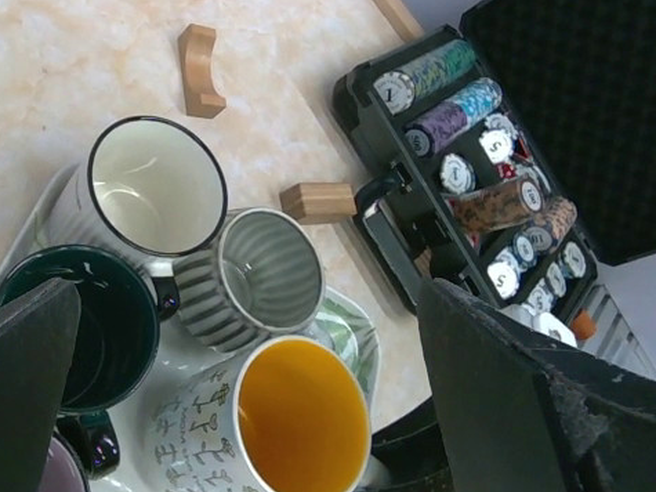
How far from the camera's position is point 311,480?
32.6cm

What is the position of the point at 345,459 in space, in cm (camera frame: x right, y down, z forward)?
(0.8, 11.3, 32.6)

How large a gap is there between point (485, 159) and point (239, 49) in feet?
0.92

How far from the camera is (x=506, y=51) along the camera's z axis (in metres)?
0.68

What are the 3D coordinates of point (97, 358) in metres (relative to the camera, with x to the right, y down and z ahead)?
(-0.149, 0.073, 0.372)

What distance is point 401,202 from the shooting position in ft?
1.89

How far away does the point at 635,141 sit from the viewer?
26.03 inches

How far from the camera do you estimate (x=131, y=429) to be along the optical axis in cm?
38.3

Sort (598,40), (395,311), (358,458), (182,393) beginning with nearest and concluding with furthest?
(358,458)
(182,393)
(395,311)
(598,40)

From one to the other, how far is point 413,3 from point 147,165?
512 millimetres

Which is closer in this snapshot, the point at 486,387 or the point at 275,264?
the point at 486,387

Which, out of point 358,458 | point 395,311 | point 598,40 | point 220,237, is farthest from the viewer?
point 598,40

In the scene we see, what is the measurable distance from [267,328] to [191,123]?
0.20 metres

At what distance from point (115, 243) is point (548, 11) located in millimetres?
535

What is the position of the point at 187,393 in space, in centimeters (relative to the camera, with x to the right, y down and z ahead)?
(-8.1, 8.4, 33.8)

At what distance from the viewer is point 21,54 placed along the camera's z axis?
0.41m

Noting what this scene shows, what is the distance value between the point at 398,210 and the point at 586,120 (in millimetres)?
251

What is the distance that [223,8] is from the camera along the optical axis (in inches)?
21.48

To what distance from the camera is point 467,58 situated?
0.66 metres

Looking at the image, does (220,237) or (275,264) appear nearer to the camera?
(220,237)

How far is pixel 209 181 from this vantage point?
0.37m

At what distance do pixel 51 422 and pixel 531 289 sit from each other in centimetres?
57.3

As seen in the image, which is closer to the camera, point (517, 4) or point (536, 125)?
point (517, 4)
